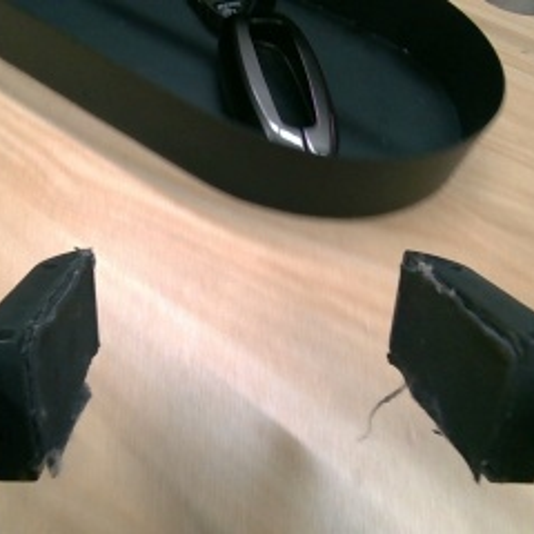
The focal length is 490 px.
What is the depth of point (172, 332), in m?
0.141
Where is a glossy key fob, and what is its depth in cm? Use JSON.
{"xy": [274, 87], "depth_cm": 19.2}
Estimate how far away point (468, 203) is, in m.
0.193
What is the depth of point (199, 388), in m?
0.132
